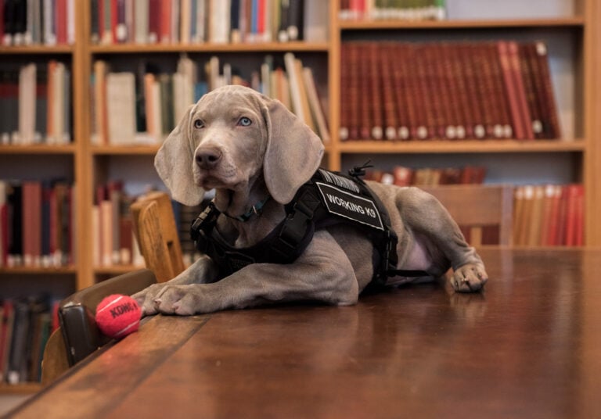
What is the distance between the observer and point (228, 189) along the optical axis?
138 centimetres

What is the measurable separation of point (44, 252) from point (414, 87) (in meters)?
1.81

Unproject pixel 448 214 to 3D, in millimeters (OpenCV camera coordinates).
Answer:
(344, 12, 1662)

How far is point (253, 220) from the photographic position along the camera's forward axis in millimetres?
1376

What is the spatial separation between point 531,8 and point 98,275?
238 cm

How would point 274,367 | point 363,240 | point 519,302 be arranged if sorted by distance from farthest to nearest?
1. point 363,240
2. point 519,302
3. point 274,367

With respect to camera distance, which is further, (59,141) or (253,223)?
(59,141)

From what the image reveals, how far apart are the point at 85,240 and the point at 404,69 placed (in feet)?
5.28

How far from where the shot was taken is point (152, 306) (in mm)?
1171

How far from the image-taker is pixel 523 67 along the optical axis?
308 centimetres

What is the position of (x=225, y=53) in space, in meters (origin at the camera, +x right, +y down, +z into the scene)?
(-0.35, -0.74, 3.37)

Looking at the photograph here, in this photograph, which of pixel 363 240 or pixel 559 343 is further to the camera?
pixel 363 240

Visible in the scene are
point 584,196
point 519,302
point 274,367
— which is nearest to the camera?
point 274,367

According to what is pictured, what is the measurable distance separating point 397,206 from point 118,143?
1.83 m

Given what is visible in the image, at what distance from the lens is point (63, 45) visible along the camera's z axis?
3.14 meters

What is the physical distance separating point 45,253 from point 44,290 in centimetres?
38

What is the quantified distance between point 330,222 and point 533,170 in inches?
86.2

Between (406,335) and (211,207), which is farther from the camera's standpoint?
(211,207)

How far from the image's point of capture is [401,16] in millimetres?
3080

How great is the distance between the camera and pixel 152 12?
3.13 meters

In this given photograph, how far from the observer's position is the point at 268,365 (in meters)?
0.82

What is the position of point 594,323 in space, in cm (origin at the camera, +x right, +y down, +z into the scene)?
(45, 17, 109)

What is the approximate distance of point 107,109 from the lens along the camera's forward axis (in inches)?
125
